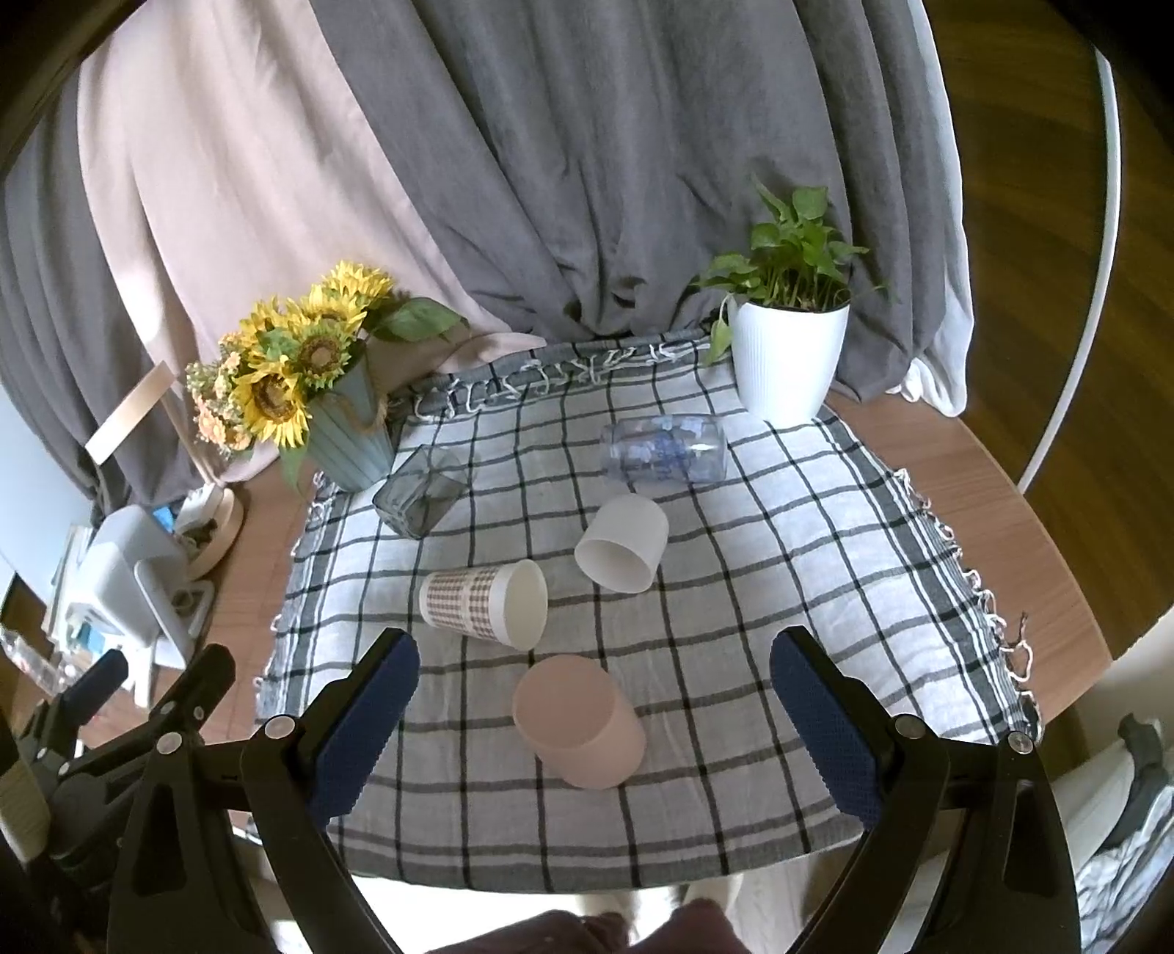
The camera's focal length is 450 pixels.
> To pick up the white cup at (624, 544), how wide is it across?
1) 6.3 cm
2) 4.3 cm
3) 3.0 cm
1
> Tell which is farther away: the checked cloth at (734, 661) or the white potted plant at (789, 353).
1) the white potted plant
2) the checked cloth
1
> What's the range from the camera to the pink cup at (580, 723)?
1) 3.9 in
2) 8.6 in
2
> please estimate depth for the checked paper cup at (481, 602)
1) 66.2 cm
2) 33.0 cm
2
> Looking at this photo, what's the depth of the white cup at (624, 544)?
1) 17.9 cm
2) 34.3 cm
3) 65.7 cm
2
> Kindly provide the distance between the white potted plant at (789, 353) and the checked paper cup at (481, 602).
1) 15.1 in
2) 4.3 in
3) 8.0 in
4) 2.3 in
1
